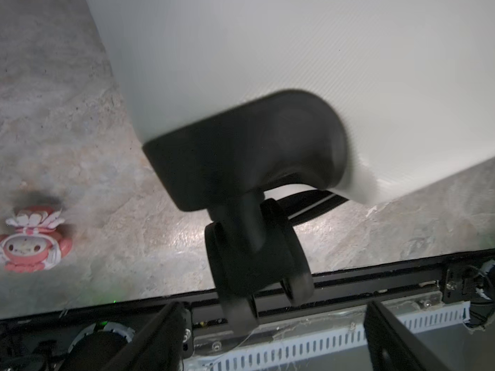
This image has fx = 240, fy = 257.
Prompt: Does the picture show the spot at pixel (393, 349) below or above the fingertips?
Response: below

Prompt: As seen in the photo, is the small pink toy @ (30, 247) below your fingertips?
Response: no

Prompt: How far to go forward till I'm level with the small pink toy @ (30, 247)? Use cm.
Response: 10.9cm

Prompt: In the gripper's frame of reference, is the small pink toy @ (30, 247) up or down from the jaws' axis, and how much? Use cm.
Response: 7.4cm down

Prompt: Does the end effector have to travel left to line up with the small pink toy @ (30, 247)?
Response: yes

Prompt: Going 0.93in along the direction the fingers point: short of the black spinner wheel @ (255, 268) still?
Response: no

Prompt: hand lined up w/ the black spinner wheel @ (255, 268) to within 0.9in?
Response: yes

